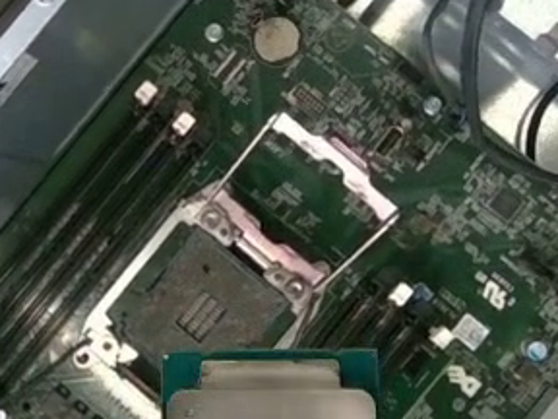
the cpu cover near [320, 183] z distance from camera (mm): 337
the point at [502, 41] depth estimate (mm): 355
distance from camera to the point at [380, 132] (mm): 338
